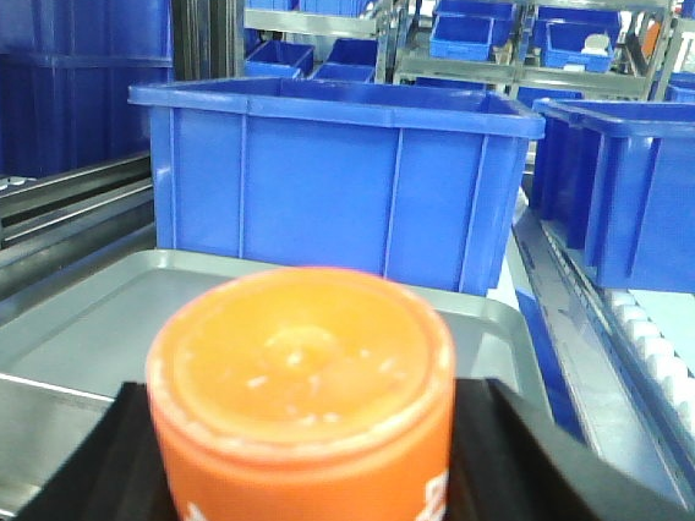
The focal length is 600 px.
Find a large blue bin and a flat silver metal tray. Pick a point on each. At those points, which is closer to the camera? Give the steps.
Large blue bin: at (328, 176), depth ≈ 53.1 cm
Flat silver metal tray: at (60, 324), depth ≈ 44.7 cm
Depths: 44.7 < 53.1
Answer: flat silver metal tray
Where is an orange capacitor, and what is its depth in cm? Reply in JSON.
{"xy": [300, 373], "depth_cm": 8.5}
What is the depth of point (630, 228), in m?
0.62
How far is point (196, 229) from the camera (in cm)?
57.5
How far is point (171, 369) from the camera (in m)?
0.09
